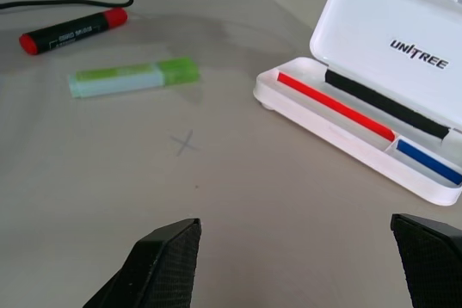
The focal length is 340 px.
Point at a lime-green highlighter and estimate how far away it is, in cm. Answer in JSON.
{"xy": [89, 83], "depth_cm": 28.3}
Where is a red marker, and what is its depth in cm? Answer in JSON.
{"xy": [37, 42], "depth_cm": 31.0}
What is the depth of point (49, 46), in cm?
32.2
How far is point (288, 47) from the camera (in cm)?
39.9
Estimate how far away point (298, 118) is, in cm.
29.3
